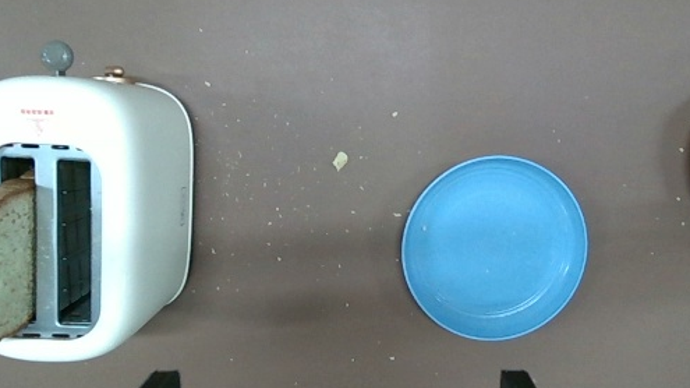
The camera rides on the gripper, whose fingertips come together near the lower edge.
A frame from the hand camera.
Question: Would moving the gripper 0.5 m in its pointing direction leave it still before the toaster at <120, 198>? Answer in JSON.
Answer: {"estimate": false}

Question: how to center the jaws on the toaster at <120, 198>? left or right, up or down, how much
(in m) Answer in JSON. Positive means right and up.
Answer: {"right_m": -0.185, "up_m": 0.025}

